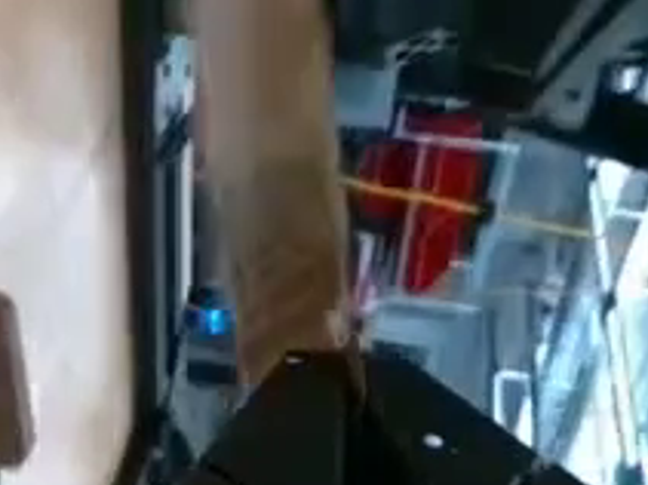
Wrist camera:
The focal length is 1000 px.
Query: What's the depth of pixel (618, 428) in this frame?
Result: 389.0 centimeters.
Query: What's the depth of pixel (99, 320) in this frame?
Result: 63.0 centimeters.
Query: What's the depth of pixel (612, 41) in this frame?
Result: 19.7 centimeters.
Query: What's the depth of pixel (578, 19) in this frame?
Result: 17.0 centimeters.
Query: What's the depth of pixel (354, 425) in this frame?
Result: 8.9 centimeters.
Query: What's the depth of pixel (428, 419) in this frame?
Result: 8.7 centimeters.
